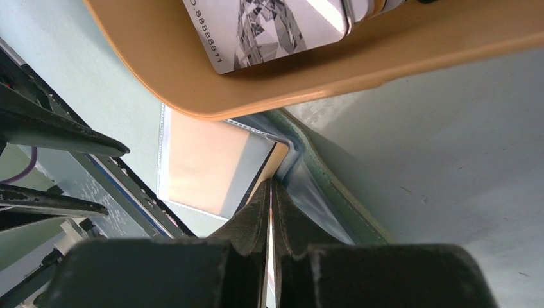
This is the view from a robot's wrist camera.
Which one is closer to the lens, pixel (312, 79) or pixel (20, 99), in this image?
[a] pixel (20, 99)
[b] pixel (312, 79)
-> b
Which one is closer to the lens, pixel (289, 86) or pixel (156, 171), in this image?
[a] pixel (156, 171)
[b] pixel (289, 86)
-> b
Which one is closer to the lens, pixel (476, 270) or pixel (78, 176), in this image?
[a] pixel (78, 176)
[b] pixel (476, 270)
-> b
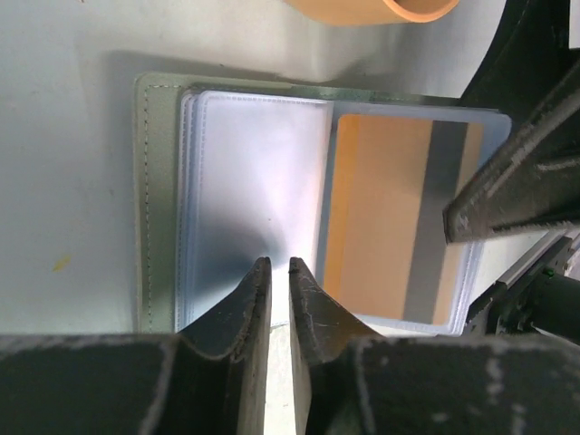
Which one is closer to the lens, pixel (274, 311) or pixel (269, 121), in this image?
[a] pixel (269, 121)
[b] pixel (274, 311)
-> a
